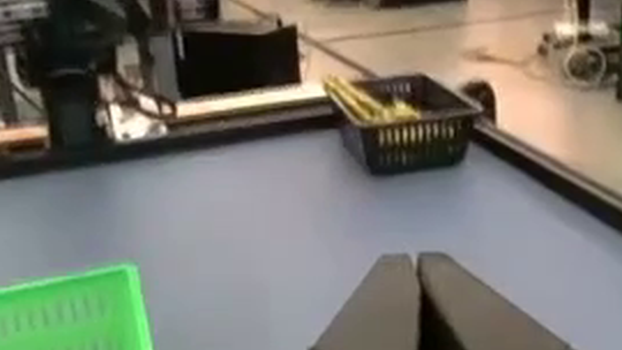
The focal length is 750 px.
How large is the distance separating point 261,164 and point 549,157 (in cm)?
25.9

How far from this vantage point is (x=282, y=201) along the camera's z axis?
61.8 cm

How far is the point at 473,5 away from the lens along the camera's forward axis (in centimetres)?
506.1

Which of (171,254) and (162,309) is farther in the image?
(171,254)

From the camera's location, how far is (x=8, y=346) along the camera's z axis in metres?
0.391

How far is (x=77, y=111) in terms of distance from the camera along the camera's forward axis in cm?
72.4

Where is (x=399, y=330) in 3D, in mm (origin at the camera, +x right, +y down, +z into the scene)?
(9, 16, 80)

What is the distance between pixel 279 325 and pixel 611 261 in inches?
8.79

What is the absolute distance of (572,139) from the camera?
3092 millimetres

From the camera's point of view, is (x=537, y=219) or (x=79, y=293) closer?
(x=79, y=293)

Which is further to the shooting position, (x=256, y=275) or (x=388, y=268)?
(x=256, y=275)

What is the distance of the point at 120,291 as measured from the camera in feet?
1.301

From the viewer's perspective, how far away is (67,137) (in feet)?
2.396

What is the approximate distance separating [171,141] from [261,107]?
10.9cm

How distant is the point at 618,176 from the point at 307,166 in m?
2.315

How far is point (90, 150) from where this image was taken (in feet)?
2.398

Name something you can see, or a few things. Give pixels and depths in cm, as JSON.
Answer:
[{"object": "black tray", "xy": [401, 120], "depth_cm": 63.6}]

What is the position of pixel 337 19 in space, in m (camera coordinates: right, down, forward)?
(0.181, -1.042, 5.035)
